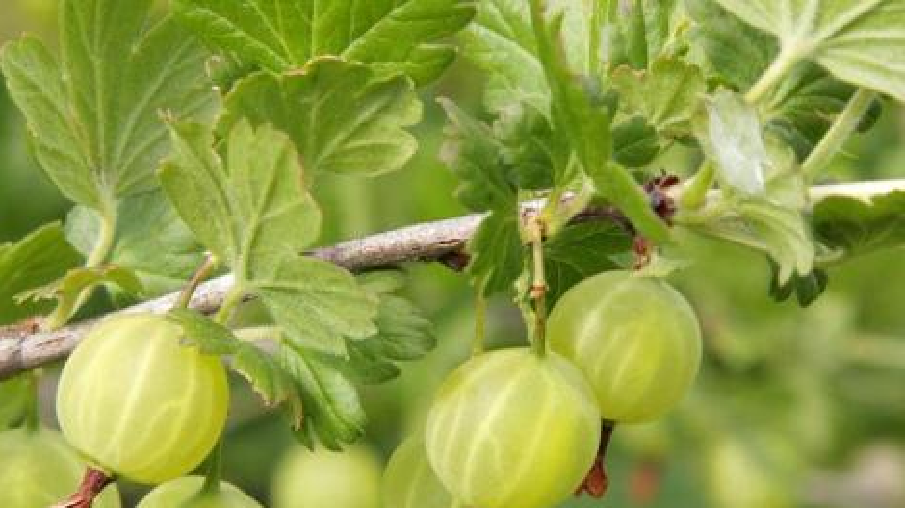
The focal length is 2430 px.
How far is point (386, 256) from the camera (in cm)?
24.5
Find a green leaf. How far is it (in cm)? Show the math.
Location: (266, 231)
Edge pixels: (185, 124), (343, 351)
Size in pixels = sqrt((343 - 185)^2 + (351 - 124)^2) = 277 px
Real size: about 2.6 cm
Distance from the camera = focal length * real size / size in pixels = 2430 * 2.6 / 277 = 22.8 cm
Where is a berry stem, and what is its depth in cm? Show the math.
Location: (538, 283)
Edge pixels: (534, 218), (542, 355)
Size in pixels = sqrt((542 - 534)^2 + (355 - 218)^2) = 137 px
Real size: about 1.3 cm
Distance from the camera = focal length * real size / size in pixels = 2430 * 1.3 / 137 = 23.1 cm
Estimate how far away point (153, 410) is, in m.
0.229
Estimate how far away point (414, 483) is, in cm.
24.7
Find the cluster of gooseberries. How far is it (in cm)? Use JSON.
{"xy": [536, 422], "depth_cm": 22.8}
